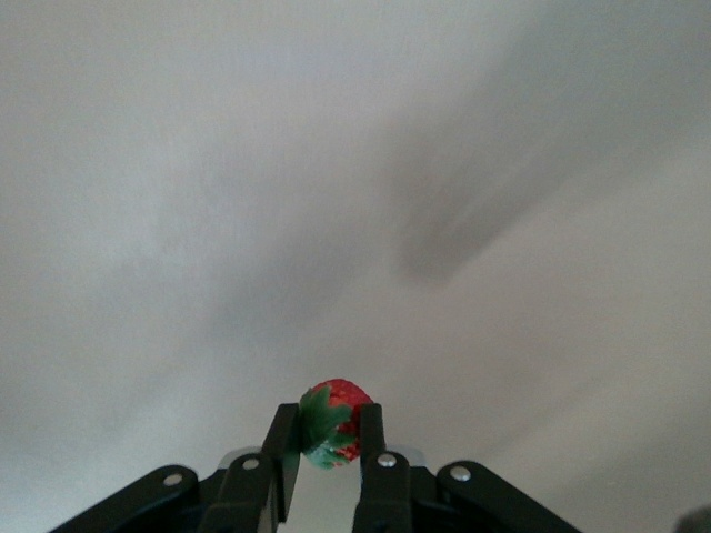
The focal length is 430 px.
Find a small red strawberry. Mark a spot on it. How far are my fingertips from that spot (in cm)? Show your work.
Where the fingertips would meet: at (330, 424), depth ≈ 16.4 cm
Small red strawberry: at (329, 408), depth ≈ 15.5 cm
Forward = object depth − fingertip depth = 15.5 − 16.4 = -0.9 cm
Right of the fingertips ≈ 0.0 cm
Down from the fingertips ≈ -0.9 cm
Total distance = √(forward² + right² + down²) = √((-0.9)² + 0.0² + (-0.9)²) = 1.3 cm
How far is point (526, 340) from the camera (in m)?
0.26
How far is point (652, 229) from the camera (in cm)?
22.4
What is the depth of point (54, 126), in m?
0.20
